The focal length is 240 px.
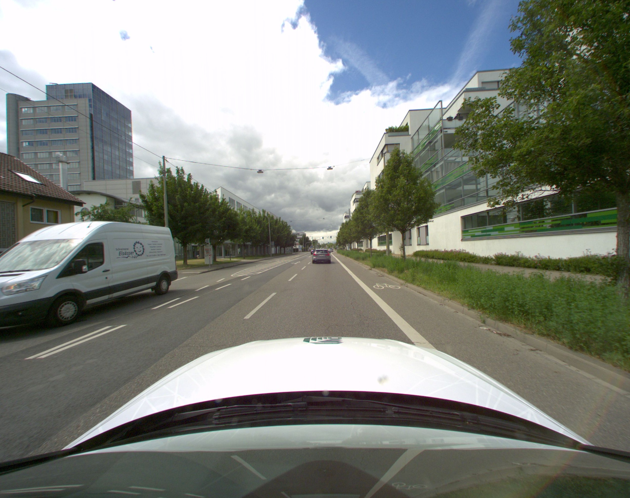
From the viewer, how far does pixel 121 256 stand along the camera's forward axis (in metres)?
7.34

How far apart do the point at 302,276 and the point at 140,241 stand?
7078mm

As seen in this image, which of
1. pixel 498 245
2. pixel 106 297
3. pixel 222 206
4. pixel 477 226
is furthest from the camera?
pixel 222 206

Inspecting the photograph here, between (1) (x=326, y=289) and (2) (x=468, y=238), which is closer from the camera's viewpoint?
(1) (x=326, y=289)

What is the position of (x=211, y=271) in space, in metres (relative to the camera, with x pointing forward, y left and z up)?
(20.92, 9.56, -2.11)

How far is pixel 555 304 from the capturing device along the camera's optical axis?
11.8ft

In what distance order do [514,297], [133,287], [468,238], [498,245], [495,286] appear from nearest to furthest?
[514,297]
[495,286]
[133,287]
[498,245]
[468,238]

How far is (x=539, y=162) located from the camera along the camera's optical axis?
4.54 m

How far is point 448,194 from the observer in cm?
2663

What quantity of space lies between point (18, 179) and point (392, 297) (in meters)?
28.6

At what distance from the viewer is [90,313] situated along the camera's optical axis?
20.1ft

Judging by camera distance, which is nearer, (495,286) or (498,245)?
(495,286)

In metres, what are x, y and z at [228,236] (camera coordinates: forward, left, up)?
(33.50, 12.98, 1.59)

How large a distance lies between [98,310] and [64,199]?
21.1 metres

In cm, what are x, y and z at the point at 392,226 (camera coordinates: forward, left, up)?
(1615, -501, 143)

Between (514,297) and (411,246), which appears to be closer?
(514,297)

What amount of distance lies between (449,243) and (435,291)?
723 inches

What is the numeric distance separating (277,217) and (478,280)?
7503 centimetres

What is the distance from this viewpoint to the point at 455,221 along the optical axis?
21683mm

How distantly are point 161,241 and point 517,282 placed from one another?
36.7ft

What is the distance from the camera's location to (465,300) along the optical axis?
18.2 feet

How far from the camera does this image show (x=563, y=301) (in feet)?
12.4

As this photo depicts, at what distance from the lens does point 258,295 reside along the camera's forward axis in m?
7.81
